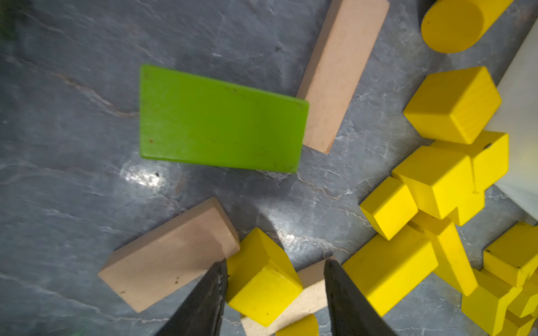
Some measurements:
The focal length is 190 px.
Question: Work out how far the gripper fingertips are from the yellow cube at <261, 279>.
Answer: ~0.007 meters

